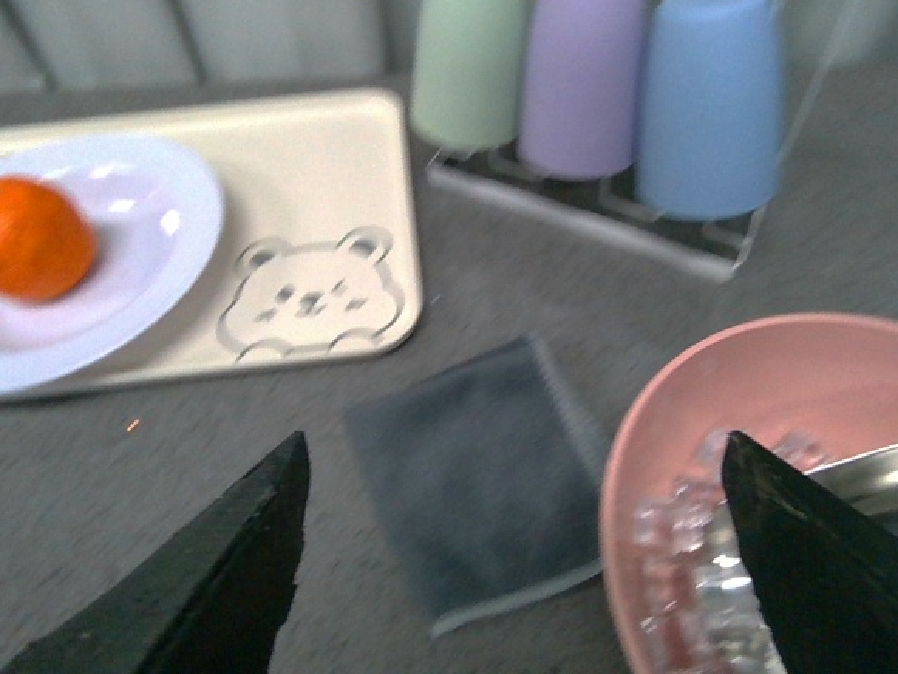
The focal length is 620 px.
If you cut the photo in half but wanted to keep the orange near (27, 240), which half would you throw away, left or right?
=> right
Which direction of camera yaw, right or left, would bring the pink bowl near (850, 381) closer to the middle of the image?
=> right
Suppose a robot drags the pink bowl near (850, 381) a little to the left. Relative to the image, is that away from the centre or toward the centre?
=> toward the centre
